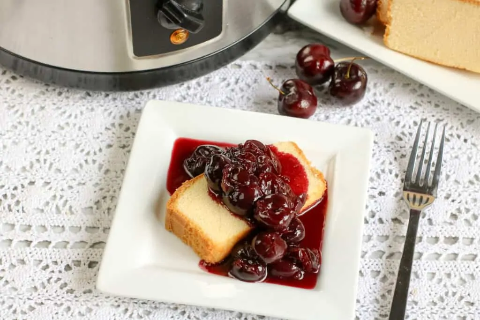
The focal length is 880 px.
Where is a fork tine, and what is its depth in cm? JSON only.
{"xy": [413, 156], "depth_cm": 57.1}
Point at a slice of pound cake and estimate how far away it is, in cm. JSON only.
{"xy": [241, 196], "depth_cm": 50.8}
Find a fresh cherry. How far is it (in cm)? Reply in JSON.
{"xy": [296, 99], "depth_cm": 58.3}
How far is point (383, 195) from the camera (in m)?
0.567
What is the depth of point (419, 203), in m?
0.555
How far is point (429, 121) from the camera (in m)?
0.602
